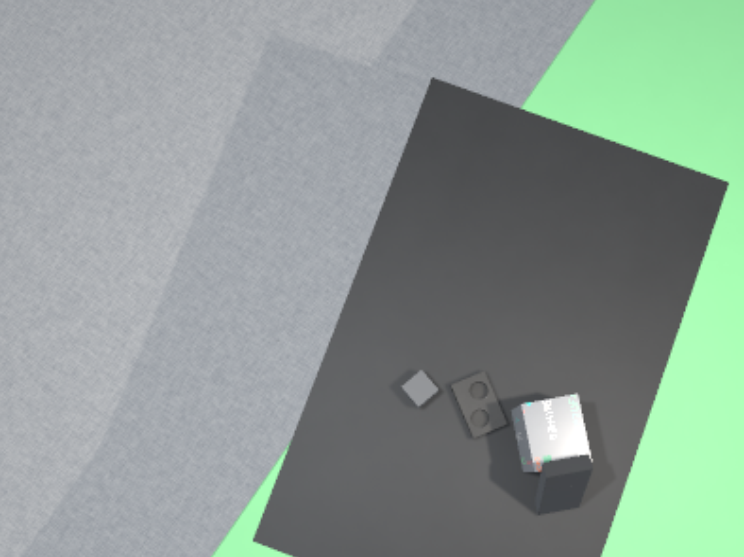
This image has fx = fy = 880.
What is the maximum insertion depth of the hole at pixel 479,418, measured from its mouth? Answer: about 0.011 meters
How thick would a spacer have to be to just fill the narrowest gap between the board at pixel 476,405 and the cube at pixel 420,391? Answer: about 0.016 meters
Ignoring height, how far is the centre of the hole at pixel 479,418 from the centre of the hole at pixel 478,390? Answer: about 0.034 meters
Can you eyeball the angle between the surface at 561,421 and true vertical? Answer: about 90°
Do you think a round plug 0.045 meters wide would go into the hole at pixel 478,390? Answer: no
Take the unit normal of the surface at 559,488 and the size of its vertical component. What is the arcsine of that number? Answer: about 20°
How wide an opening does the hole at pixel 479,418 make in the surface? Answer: about 0.023 meters
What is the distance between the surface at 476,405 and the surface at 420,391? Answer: about 0.072 meters
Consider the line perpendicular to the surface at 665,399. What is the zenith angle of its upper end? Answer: about 0°
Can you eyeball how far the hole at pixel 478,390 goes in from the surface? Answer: about 0.011 meters
